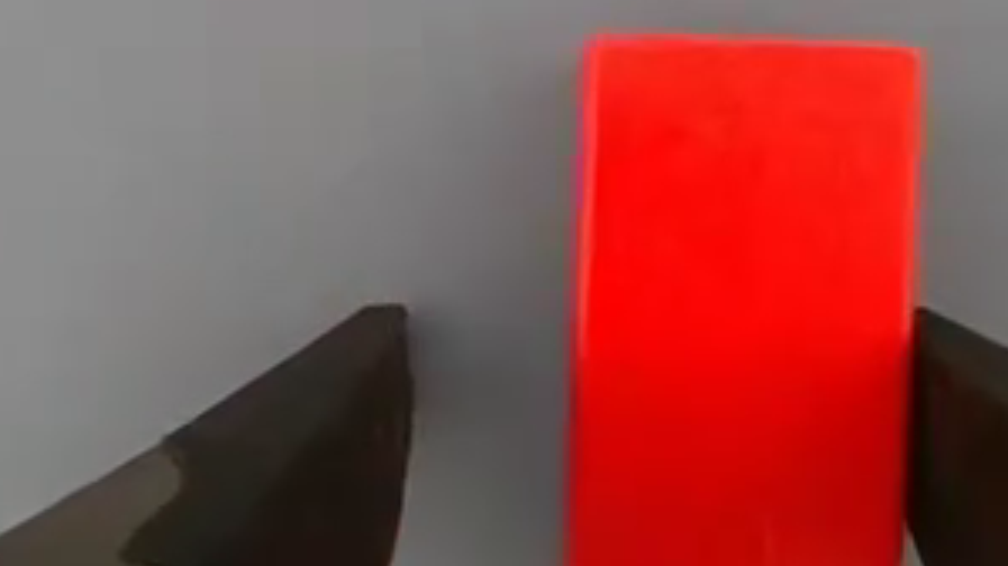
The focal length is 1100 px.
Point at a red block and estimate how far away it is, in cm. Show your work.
Location: (750, 136)
Edge pixels: (573, 373), (906, 387)
Size in pixels = √((906 - 573)² + (387 - 373)²) = 333 px
Real size ≈ 2.8 cm
Distance = focal length × real size / size in pixels = 1100 × 2.8 / 333 = 9.2 cm
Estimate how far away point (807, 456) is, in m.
0.092
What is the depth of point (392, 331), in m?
0.102
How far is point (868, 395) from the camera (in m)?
0.092
